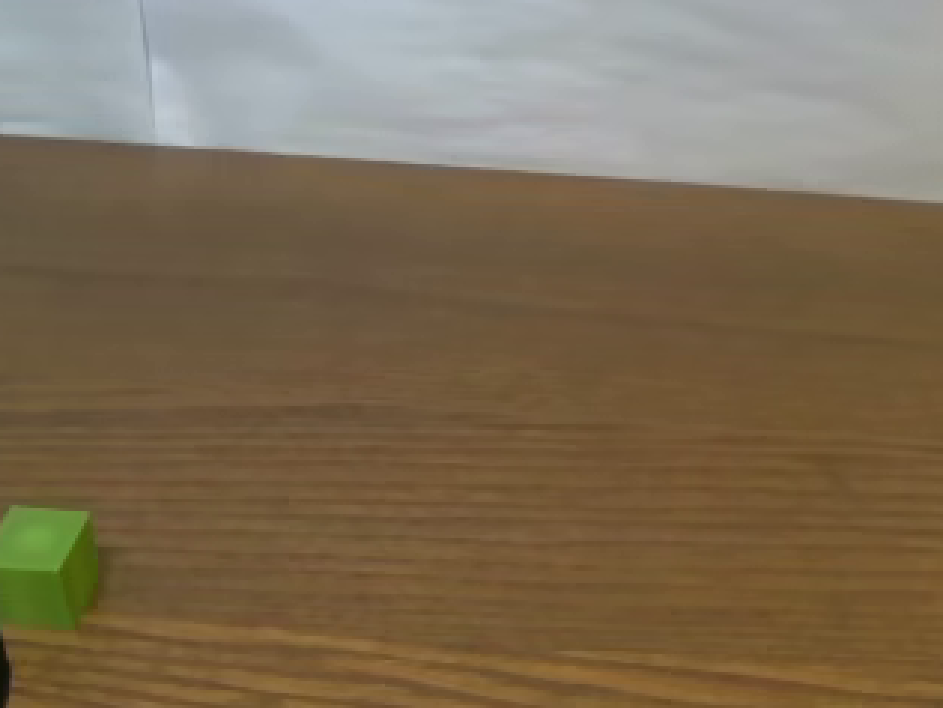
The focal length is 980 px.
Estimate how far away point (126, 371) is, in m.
0.431
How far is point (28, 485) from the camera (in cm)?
36.7
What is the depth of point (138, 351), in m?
0.445
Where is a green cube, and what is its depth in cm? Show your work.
Position in the image: (40, 554)
Edges: (32, 626), (43, 510)
Span in the image = sqrt((43 - 32)^2 + (626 - 510)^2) = 117 px
Real span ≈ 3.6 cm
Depth = focal length * real span / span in the image = 980 * 3.6 / 117 = 30.2 cm
